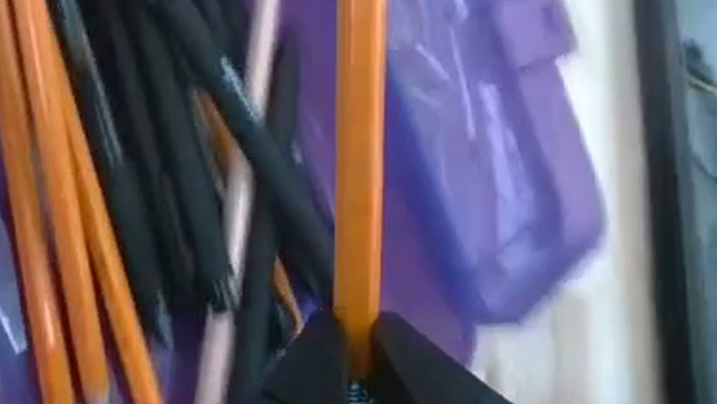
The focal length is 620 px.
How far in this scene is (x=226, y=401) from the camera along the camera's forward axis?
16.5cm

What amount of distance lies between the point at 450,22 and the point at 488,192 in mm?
83

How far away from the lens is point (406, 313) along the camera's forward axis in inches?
8.74

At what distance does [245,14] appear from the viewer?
20.7cm

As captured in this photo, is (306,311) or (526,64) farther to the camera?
(526,64)

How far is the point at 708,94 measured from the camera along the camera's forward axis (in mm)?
2917

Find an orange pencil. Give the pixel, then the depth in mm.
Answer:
(360, 92), 95 mm

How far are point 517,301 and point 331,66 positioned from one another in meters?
0.114

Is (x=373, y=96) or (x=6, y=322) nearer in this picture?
(x=373, y=96)

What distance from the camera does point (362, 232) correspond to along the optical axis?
98mm

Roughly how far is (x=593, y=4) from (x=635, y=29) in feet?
0.162

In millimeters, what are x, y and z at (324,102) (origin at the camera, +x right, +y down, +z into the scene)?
(-12, -35, 220)

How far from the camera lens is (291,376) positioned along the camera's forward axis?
0.256 ft

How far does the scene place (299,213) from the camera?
190 mm

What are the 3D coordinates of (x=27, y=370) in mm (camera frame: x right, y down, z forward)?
(-83, 42, 146)

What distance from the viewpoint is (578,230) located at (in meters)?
0.312

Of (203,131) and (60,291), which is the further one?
(203,131)

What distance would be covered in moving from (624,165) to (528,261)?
13.3 cm
